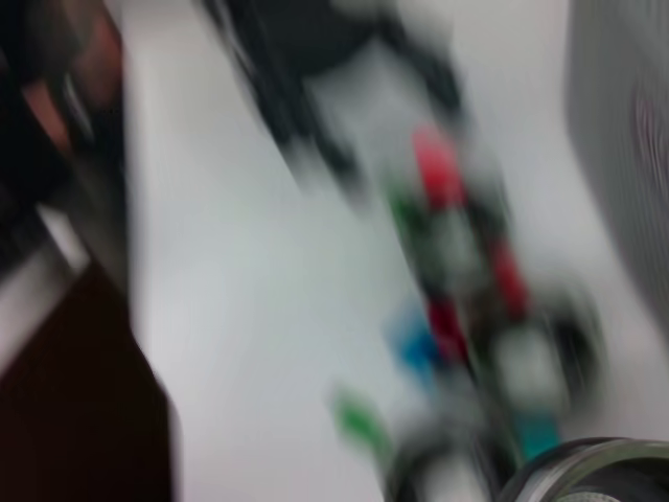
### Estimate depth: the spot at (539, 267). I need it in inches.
About 17.9 inches from the camera.

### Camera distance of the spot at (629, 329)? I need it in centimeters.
41.7 centimeters.

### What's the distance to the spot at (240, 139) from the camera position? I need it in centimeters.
I'd say 58.8 centimeters.

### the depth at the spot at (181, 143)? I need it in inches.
It's 23.6 inches away.

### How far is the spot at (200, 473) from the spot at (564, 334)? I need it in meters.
Best guess: 0.246 meters.

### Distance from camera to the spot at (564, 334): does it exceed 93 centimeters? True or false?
false

